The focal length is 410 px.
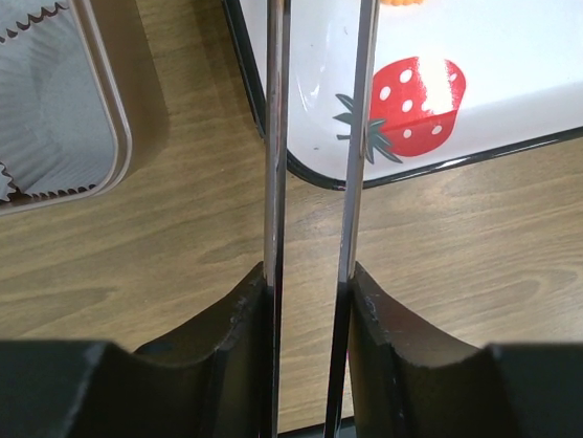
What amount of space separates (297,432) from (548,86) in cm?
25.3

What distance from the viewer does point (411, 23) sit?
182 mm

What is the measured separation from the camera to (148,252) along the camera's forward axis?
22.1cm

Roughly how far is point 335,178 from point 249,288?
0.301 feet

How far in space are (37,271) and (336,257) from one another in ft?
0.53

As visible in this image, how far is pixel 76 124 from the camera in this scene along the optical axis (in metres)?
0.19

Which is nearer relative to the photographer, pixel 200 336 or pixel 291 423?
pixel 200 336

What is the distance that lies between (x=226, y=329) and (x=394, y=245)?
0.509ft

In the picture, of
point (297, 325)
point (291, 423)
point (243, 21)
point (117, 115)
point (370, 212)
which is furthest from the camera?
point (291, 423)

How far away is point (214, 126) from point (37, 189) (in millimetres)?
81

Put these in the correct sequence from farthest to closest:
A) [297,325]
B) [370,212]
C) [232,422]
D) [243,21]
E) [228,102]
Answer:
[297,325] → [370,212] → [228,102] → [243,21] → [232,422]

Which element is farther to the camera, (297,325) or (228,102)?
(297,325)

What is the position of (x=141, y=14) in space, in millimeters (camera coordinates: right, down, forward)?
(-65, -90, 182)

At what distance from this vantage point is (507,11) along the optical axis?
0.595 feet

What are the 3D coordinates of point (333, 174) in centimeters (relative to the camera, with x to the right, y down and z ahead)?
(2.0, -2.1, 19.2)

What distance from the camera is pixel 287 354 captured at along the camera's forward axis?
0.812ft

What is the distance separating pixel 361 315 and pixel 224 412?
0.04m

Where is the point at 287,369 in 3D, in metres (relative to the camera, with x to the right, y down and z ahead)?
(-0.002, 0.093, 0.251)

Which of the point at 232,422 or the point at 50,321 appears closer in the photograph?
the point at 232,422

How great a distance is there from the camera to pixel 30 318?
23.3 cm

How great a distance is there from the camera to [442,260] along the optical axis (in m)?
0.23

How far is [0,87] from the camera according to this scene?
0.17m

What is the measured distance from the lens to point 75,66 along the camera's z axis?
18.4 centimetres
